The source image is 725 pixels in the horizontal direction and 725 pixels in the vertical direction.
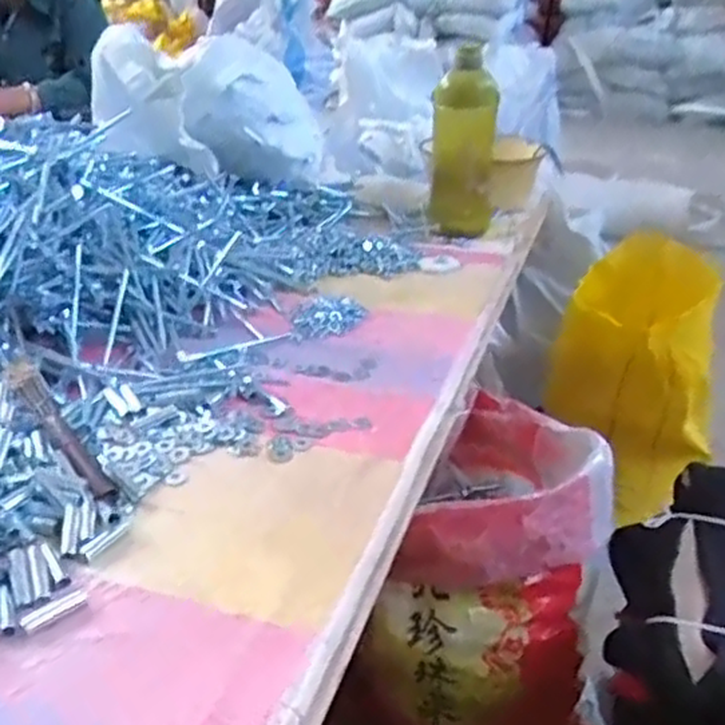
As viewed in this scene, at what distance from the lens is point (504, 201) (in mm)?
1324

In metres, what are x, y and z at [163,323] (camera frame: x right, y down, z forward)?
(-0.228, -0.045, 0.858)

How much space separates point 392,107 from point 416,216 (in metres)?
1.57

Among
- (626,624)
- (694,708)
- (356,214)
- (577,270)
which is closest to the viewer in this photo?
(694,708)

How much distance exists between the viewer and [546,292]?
1364mm

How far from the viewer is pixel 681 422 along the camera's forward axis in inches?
46.30

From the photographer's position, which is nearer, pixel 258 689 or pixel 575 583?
pixel 258 689

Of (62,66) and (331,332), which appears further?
(62,66)

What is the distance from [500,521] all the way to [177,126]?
82.6cm

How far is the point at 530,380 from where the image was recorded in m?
1.47

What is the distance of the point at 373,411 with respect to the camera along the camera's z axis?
726 millimetres

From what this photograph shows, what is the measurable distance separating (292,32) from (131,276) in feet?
3.69

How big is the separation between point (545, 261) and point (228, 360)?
748 millimetres

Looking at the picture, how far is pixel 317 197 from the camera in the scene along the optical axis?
1.22m

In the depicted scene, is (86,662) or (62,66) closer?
(86,662)

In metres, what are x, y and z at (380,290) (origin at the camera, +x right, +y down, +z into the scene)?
(0.023, -0.093, 0.969)

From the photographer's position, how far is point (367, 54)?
8.437ft

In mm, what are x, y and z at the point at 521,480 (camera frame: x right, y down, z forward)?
(207, 155, 977)

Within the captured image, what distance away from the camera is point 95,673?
1.524ft

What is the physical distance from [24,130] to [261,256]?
13.29 inches

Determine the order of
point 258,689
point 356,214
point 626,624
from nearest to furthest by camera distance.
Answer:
point 258,689, point 626,624, point 356,214

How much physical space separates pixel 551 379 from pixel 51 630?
1.08 meters

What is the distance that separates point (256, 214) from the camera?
1130 mm
